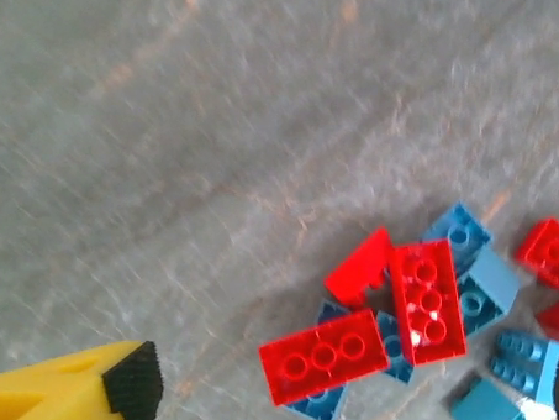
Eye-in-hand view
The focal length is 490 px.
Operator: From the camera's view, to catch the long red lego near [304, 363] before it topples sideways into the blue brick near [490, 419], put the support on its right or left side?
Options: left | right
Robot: right
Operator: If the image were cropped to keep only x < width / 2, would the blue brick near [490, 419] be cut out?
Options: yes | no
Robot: yes
